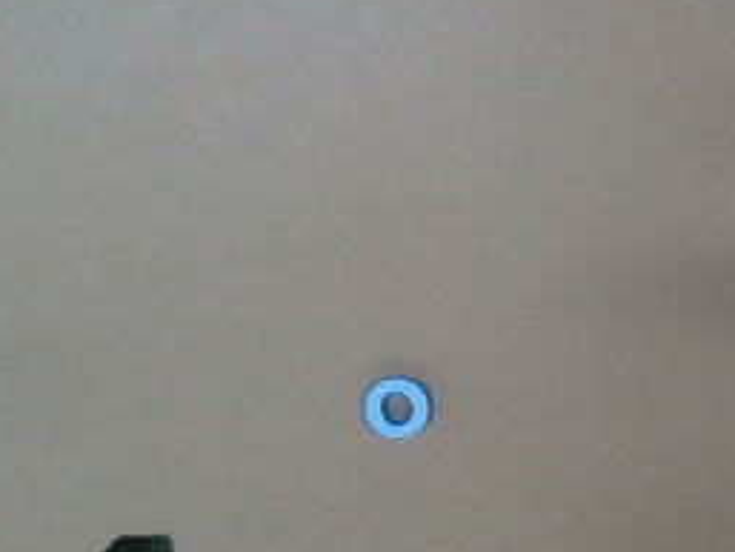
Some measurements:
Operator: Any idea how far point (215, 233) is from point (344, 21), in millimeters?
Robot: Around 129 millimeters, point to point.
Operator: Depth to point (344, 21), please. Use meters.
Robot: That's 0.562 meters.
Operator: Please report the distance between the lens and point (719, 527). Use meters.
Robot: It's 0.584 meters away.
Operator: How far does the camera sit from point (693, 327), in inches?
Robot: Roughly 22.2 inches.
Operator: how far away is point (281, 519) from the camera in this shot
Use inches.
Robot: Roughly 24.7 inches.
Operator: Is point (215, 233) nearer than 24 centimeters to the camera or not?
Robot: no
